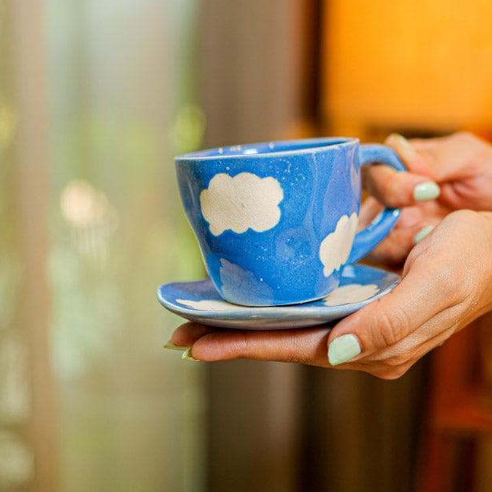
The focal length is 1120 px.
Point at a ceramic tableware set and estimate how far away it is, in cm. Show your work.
Location: (279, 233)
Endpoints: (157, 292), (403, 168)
Apparent span = √((403 − 157)² + (292 − 168)²) = 275 px
Real span ≈ 13.7 cm
Distance from the camera = focal length × real span / apparent span = 1120 × 13.7 / 275 = 55.8 cm
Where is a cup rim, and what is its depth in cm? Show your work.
Location: (269, 146)
Endpoints: (173, 159), (358, 140)
Apparent span = √((358 − 173)² + (159 − 140)²) = 186 px
Real span ≈ 10.0 cm
Distance from the camera = focal length × real span / apparent span = 1120 × 10.0 / 186 = 60.2 cm
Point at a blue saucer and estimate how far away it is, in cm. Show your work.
Location: (276, 317)
Endpoints: (164, 307), (398, 281)
Apparent span = √((398 − 164)² + (307 − 281)²) = 235 px
Real span ≈ 11.7 cm
Distance from the camera = focal length × real span / apparent span = 1120 × 11.7 / 235 = 55.8 cm
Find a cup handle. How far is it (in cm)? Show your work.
Location: (382, 216)
Endpoints: (368, 253), (384, 146)
Apparent span = √((384 − 368)² + (253 − 146)²) = 108 px
Real span ≈ 6.0 cm
Distance from the camera = focal length × real span / apparent span = 1120 × 6.0 / 108 = 62.2 cm
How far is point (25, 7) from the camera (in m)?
0.72
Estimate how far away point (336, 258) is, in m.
0.58
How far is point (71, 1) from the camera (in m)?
0.83
